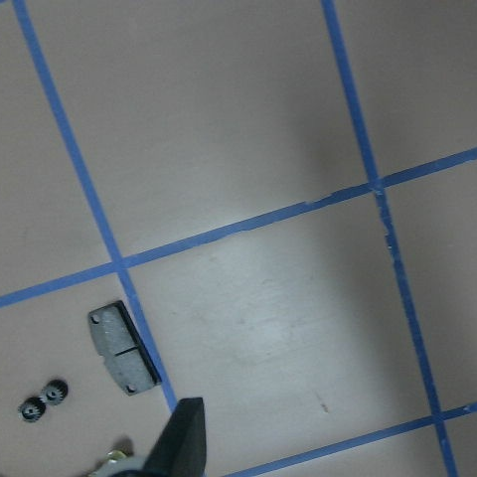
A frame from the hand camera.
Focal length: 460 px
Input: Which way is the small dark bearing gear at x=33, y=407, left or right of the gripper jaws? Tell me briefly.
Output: Easy: left.
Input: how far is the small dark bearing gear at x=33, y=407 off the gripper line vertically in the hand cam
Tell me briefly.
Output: Roughly 13.2 centimetres down.
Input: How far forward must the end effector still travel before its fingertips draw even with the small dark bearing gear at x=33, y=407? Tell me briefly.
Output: 26.0 centimetres along the approach axis.
